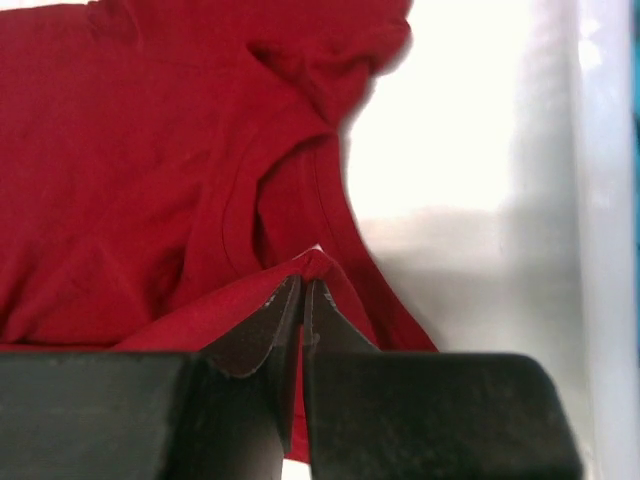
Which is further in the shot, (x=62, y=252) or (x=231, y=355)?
(x=62, y=252)

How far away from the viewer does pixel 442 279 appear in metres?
0.232

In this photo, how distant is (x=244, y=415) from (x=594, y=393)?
0.241 m

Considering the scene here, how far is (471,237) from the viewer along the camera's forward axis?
0.223 m

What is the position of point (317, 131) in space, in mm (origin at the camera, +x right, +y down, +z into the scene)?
(-2, -67, 230)

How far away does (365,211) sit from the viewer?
239 millimetres

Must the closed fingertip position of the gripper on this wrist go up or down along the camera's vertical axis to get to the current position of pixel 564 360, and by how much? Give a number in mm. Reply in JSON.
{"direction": "down", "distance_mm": 49}

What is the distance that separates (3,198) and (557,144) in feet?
1.291

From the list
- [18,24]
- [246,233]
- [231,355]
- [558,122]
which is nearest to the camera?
[231,355]

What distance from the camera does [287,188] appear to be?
0.244 m

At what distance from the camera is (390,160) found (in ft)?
0.750

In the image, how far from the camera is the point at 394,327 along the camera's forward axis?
23.5 cm

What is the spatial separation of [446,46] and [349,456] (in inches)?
8.92

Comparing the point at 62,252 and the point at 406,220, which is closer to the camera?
the point at 406,220

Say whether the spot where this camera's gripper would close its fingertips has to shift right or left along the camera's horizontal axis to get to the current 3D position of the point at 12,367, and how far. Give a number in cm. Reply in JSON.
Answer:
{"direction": "left", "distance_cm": 2.0}

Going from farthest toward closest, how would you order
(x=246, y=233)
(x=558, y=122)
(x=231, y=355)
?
(x=246, y=233), (x=558, y=122), (x=231, y=355)

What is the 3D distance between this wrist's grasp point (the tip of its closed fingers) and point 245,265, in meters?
0.108

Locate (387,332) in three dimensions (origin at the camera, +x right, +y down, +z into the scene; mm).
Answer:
(40, 52, 235)

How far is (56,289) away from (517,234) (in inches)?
12.96

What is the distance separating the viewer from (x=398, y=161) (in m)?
0.227

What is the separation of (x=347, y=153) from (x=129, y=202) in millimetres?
158

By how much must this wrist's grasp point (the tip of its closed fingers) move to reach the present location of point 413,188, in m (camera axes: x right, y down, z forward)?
(0.060, -0.050, 0.078)

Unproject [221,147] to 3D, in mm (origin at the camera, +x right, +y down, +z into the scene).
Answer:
(-63, -63, 250)

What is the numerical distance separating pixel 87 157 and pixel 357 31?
0.212m

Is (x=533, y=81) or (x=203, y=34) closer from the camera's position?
(x=533, y=81)

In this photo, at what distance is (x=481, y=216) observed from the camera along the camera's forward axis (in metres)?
0.219

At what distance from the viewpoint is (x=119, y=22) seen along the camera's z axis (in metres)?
0.265
